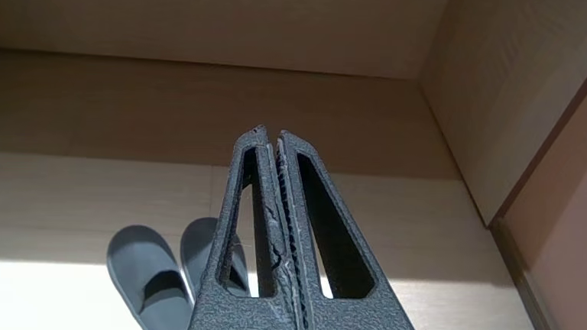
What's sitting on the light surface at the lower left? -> A pair of grey slippers is on the light surface.
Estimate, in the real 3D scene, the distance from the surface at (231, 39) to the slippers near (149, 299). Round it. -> 75 cm
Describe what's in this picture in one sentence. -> A dark grey gripper points toward a light wood-look surface with a pair of grey slippers on it and wooden panels behind and to the right.
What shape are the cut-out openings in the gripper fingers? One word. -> Triangular
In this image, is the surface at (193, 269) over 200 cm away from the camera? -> no
